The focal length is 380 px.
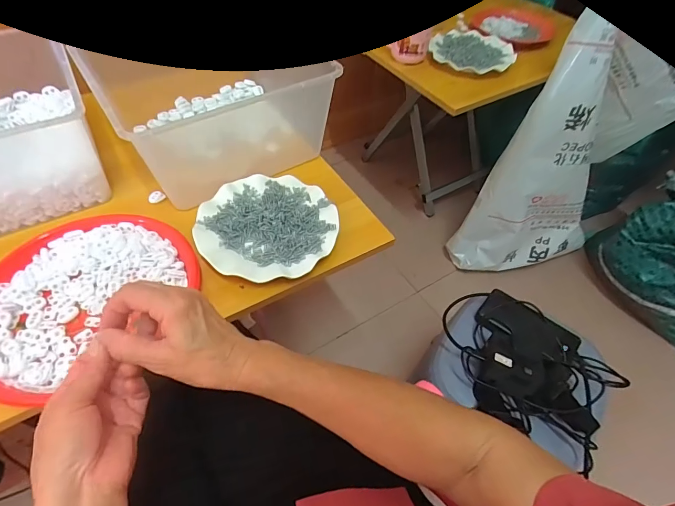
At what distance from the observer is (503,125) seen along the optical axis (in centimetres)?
103.9

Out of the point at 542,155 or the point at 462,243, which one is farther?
the point at 462,243

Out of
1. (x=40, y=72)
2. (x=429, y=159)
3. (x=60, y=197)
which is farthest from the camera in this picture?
(x=429, y=159)

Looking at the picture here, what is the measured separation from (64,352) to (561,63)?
0.887 m

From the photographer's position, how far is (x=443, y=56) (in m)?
0.771

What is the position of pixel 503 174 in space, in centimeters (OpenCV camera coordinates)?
(37.5, -17.6, 85.3)

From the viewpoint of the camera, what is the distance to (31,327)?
40.7 centimetres

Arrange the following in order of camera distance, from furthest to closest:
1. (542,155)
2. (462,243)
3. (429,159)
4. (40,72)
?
(429,159), (462,243), (542,155), (40,72)

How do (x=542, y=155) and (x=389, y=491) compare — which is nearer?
(x=389, y=491)

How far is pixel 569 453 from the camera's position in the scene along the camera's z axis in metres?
0.523

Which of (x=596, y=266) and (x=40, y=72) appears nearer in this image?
(x=40, y=72)

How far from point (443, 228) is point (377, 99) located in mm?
455

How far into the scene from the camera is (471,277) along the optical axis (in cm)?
103.2

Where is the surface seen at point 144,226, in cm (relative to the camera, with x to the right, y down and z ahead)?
(-24.7, -3.4, 48.1)

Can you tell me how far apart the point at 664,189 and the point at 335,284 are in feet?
2.734

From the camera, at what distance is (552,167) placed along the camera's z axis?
790 mm

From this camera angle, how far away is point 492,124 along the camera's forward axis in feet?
3.520

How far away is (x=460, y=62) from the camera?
0.764 metres

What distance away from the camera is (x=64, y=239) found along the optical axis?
0.464m

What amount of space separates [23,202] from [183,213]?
187 mm

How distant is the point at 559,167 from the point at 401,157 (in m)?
0.452

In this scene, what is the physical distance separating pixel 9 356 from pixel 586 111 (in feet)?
3.118

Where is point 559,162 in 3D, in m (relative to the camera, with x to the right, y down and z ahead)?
(0.461, -0.188, 0.786)
